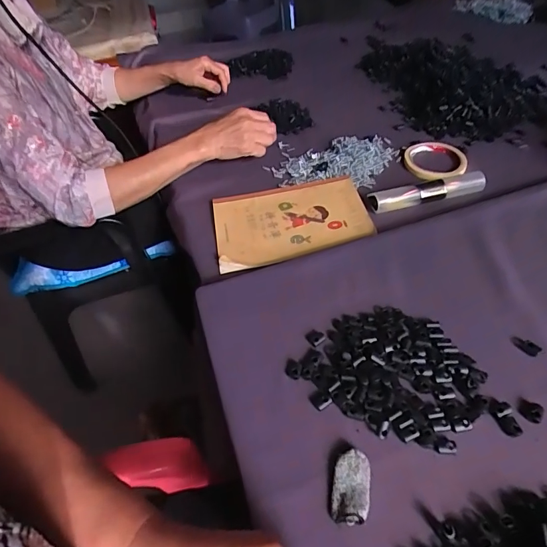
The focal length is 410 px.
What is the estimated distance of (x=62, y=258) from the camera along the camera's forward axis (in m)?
0.798

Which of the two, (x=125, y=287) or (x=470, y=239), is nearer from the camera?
(x=470, y=239)

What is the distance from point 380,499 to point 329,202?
1.294ft

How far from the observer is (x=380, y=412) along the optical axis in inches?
13.72

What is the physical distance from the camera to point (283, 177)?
0.652 meters

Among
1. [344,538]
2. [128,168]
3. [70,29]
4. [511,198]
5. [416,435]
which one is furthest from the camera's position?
[70,29]

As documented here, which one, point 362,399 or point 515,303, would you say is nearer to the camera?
point 362,399

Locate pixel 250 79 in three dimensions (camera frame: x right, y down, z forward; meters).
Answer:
(-0.055, -0.462, 0.970)

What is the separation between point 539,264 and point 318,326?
0.261 m

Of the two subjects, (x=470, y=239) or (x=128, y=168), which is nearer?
(x=470, y=239)

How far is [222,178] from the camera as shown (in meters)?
0.684

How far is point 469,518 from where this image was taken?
0.967ft

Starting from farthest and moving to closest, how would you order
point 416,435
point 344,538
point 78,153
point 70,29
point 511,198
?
1. point 70,29
2. point 78,153
3. point 511,198
4. point 416,435
5. point 344,538

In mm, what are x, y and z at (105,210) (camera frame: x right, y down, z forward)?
(-256, -96, 621)

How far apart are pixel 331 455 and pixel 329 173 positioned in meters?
0.438

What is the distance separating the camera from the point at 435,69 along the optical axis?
807 mm

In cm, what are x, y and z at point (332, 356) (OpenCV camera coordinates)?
(5.7, 8.1, 39.5)

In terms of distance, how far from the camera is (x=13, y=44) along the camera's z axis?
2.017ft

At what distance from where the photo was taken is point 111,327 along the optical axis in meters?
1.093

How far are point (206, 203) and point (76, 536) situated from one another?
18.50 inches

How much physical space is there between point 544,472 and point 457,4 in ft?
4.487

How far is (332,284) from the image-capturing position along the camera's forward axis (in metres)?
0.455

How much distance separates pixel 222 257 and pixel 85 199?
0.742 feet
